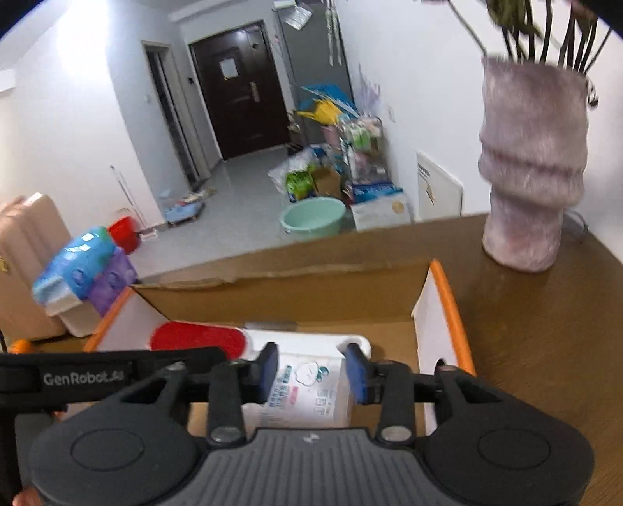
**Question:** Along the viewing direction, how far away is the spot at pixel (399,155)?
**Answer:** 142.0 centimetres

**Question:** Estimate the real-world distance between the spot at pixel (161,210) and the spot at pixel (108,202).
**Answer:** 58.9 centimetres

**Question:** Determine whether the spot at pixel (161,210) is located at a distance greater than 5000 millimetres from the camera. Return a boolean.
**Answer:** false

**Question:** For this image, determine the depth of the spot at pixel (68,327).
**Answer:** 33.4 centimetres

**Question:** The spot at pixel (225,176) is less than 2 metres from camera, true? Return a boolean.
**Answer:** false

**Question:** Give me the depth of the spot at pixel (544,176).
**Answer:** 19.7 centimetres

